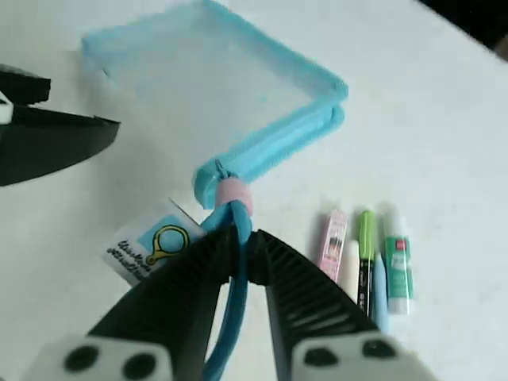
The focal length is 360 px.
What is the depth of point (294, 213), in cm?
30.9
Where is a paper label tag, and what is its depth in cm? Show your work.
Position in the image: (151, 246)
Endpoints: (113, 268), (185, 213)
Apparent size = √((185 - 113)² + (268 - 213)²) = 91 px
Real size ≈ 3.1 cm
Distance from the camera = focal length · real size / apparent size = 360 · 3.1 / 91 = 12.3 cm
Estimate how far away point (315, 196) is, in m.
0.316
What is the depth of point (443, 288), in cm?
30.5
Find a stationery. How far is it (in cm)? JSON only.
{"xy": [364, 255], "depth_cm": 29.8}
